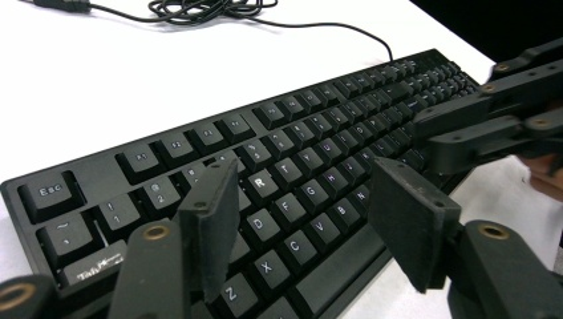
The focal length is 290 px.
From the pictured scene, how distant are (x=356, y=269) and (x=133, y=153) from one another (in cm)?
12.6

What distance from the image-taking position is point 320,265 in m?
0.14

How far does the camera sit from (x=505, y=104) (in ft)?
0.54

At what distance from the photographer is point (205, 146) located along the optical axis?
0.16 m

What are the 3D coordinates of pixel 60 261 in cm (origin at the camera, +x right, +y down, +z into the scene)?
(-8.3, 3.9, 10.7)

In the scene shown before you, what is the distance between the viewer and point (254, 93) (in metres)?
0.23

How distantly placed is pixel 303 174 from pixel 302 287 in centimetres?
6.2

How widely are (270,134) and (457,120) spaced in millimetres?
105

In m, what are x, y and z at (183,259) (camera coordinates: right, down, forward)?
(-0.020, 0.021, 0.060)

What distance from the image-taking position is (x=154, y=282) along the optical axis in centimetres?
5.3

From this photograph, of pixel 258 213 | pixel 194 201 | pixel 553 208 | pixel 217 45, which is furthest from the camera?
pixel 553 208

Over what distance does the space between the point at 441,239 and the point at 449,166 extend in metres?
0.10

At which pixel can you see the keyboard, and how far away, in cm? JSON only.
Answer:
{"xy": [279, 173], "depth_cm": 16.3}

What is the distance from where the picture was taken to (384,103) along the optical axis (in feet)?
0.79

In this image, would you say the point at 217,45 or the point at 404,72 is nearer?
the point at 217,45

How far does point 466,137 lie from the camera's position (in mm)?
143

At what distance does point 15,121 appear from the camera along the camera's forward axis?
0.502ft

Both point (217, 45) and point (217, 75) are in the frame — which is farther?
point (217, 45)
